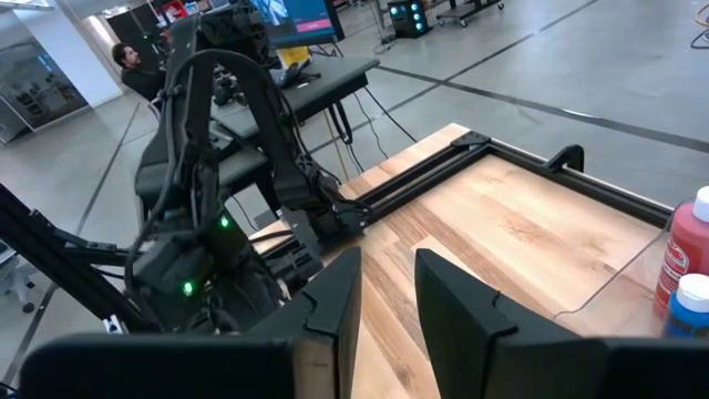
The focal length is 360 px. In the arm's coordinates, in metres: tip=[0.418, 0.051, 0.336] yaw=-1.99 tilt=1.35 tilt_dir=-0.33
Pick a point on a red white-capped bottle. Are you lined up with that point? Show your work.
Red white-capped bottle: at (682, 246)
Spot straight below the gripper: below the picture
Offset right in the picture ≈ 0.224 m
Offset up in the picture ≈ 0.171 m
Picture right, in the arm's axes = (cos(yaw), sin(yaw)) = (cos(-1.99), sin(-1.99)) = (-0.407, -0.913)
Picture up, in the arm's axes = (-sin(yaw), cos(yaw)) = (0.913, -0.407)
Move = offset right × picture right + offset up × picture up = 0.224 × (-0.407, -0.913) + 0.171 × (0.913, -0.407) = (0.065, -0.274) m
Goal = tip + move = (0.418, 0.051) + (0.065, -0.274) = (0.483, -0.223) m
Distance to move = √(0.065² + (-0.274)²) = 0.282 m
Lined up (within 0.02 m)? 0.282 ≥ 0.02, so no
